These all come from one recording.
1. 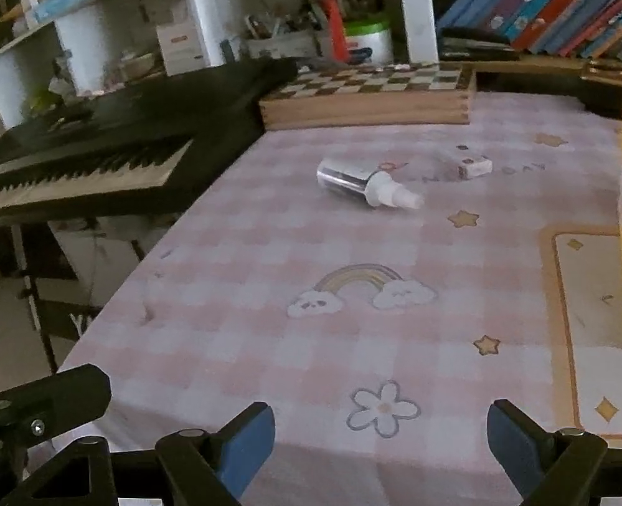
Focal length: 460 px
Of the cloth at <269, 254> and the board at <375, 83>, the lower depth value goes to the cloth.
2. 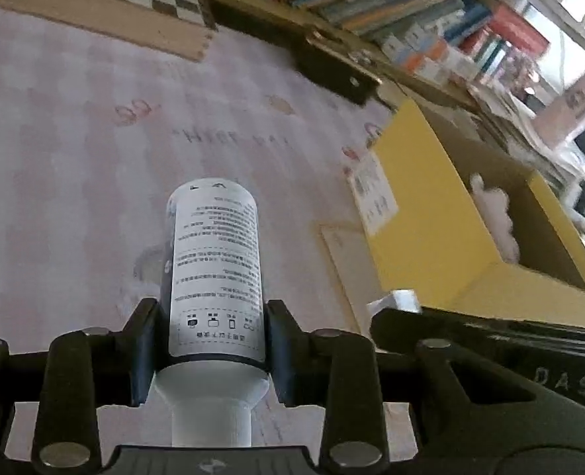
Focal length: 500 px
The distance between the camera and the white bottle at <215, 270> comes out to 140 mm.
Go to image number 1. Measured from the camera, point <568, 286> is 287 mm away.
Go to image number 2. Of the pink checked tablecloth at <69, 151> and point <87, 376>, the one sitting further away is the pink checked tablecloth at <69, 151>.
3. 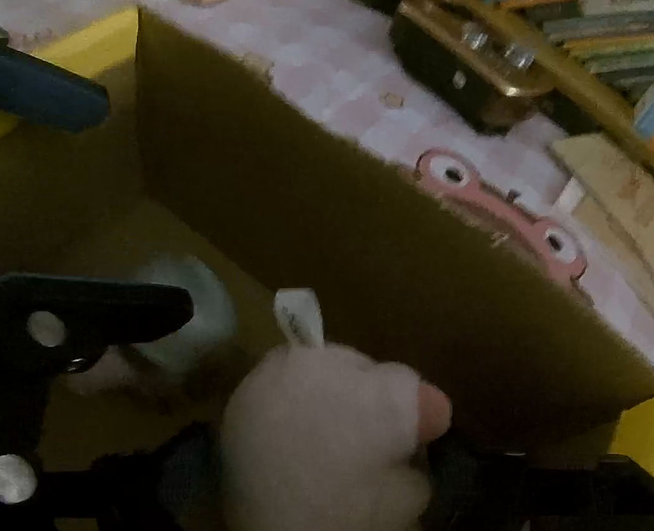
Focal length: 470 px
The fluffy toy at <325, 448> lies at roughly 107 mm from the camera.
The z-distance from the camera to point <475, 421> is 180 mm.
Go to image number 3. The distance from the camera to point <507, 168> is 337 mm.
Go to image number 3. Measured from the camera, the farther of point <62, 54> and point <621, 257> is point <621, 257>.
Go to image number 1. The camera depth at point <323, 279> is 352 mm.
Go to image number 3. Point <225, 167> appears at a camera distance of 183 mm.
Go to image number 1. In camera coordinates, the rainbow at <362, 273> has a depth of 348 mm.
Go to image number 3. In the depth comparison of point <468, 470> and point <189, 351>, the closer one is point <468, 470>.
